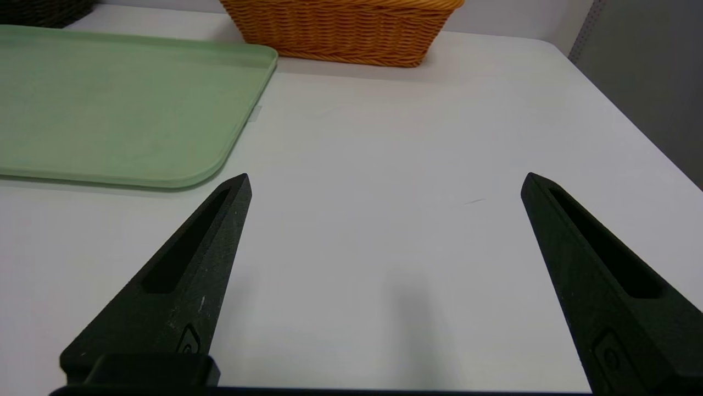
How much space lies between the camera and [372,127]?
33.8 cm

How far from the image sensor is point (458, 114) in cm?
36.6

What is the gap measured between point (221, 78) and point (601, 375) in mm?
405

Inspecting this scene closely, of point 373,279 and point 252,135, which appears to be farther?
point 252,135

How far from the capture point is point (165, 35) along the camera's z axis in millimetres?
482

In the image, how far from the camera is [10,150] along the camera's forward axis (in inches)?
10.93

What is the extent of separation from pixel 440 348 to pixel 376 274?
5.5 centimetres

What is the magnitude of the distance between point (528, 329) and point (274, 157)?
217 mm

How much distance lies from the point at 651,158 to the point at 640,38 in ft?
1.738

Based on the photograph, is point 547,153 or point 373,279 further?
point 547,153

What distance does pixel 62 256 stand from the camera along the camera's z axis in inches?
8.32

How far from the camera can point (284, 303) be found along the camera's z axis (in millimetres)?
198

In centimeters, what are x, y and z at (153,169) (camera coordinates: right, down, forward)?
(-15.4, -2.4, 27.2)

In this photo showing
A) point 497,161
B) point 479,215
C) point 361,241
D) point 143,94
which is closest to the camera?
point 361,241

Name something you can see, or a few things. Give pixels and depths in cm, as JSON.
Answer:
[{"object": "orange basket", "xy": [340, 32], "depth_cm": 41.7}, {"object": "tray", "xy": [110, 104], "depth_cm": 33.4}]

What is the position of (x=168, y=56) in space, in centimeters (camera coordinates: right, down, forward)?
(-22.0, -17.0, 41.9)

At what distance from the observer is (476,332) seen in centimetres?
19.2

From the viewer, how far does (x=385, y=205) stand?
10.26 inches
